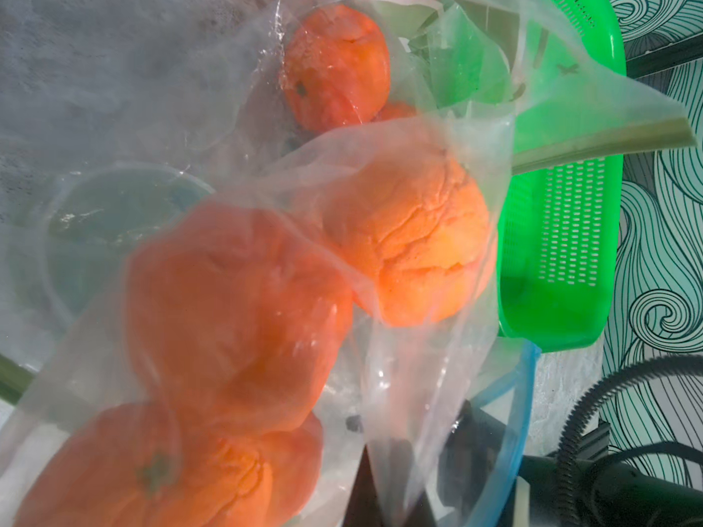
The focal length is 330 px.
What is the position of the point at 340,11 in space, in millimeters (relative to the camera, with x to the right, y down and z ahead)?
(-6, -151, 215)

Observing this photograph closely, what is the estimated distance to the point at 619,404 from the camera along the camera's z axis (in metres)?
0.663

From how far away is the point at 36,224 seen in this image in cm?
18.7

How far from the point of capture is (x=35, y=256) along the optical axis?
0.187m

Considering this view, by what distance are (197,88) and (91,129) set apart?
0.062 metres

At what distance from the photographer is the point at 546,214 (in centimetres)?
44.9

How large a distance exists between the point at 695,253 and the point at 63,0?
0.901m

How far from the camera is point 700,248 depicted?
22.44 inches

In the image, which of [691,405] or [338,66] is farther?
[691,405]

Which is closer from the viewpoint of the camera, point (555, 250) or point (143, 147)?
point (143, 147)

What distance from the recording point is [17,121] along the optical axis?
0.182 metres

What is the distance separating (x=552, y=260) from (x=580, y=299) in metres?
0.060

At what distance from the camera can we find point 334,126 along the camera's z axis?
0.676 ft

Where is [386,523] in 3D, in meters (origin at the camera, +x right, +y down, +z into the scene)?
(0.007, 0.048, 0.065)

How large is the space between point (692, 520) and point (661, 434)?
2.207 feet

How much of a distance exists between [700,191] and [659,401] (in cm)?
39.4

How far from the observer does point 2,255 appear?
0.181m

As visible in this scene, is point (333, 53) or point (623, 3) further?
point (623, 3)

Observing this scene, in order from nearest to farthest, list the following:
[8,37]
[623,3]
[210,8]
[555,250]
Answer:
[8,37]
[210,8]
[555,250]
[623,3]

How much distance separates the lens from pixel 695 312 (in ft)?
1.873

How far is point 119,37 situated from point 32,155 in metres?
0.076

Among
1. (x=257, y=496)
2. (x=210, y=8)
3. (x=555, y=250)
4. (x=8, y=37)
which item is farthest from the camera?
(x=555, y=250)

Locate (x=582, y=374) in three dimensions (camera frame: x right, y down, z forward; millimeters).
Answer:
(429, 192, 578)
